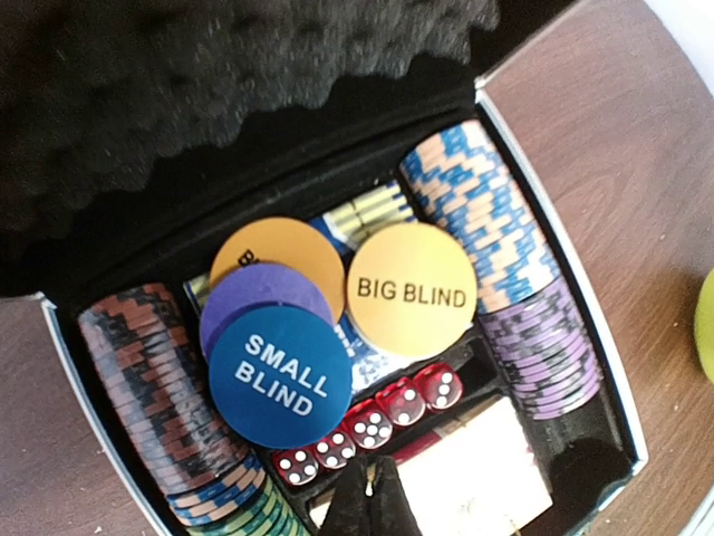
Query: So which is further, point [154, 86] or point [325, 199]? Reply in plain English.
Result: That would be point [325, 199].
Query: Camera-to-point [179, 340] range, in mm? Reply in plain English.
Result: Approximately 115 millimeters.
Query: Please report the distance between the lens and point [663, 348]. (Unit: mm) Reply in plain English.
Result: Maybe 191 millimeters.
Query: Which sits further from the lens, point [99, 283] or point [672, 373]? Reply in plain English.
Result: Point [672, 373], I'd say.
